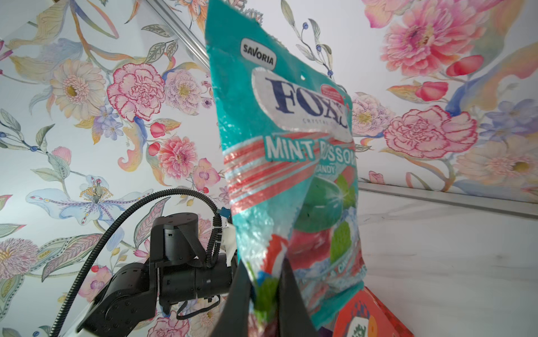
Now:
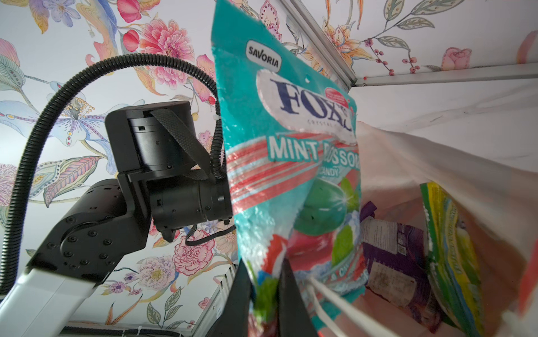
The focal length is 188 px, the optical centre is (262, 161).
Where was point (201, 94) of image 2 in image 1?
[198, 186]
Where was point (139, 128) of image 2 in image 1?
[168, 235]
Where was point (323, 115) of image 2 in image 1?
moved
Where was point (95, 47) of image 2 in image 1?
[127, 152]
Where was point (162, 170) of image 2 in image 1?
[175, 260]
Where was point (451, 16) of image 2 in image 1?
[365, 155]
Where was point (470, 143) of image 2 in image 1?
[386, 241]
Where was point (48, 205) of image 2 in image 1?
[43, 280]
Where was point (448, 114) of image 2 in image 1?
[374, 217]
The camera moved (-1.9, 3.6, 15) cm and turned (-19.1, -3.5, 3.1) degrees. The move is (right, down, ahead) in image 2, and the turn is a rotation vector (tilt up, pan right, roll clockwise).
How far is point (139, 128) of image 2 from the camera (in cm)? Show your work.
Same point in image 1: (168, 235)
Lens distortion: small, but non-square pixels can throw off triangulation
Depth: about 14.6 cm
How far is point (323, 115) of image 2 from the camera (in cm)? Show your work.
Same point in image 1: it moved, so can't triangulate
Depth: about 10.4 cm
